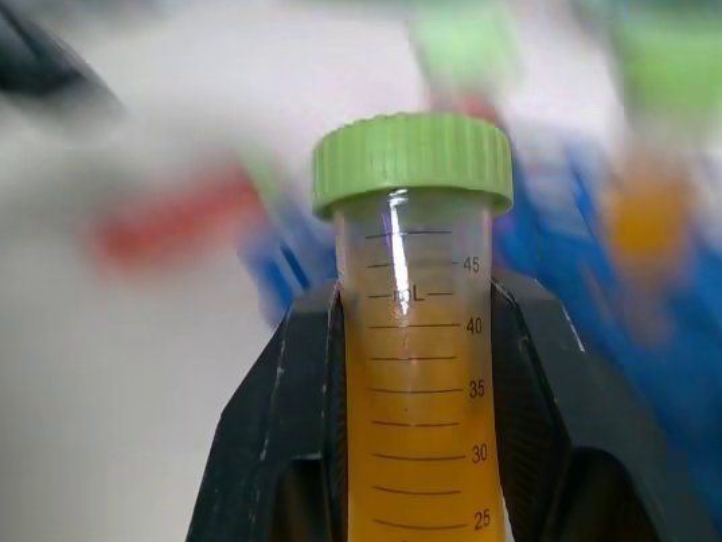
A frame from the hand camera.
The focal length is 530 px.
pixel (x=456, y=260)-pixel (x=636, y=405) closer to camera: Pixel (x=636, y=405)
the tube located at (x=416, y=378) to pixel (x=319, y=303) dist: 1.9 cm
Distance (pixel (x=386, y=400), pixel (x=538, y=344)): 2.5 cm
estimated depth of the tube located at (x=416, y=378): 8.2 cm
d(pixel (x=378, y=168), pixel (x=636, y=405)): 4.6 cm
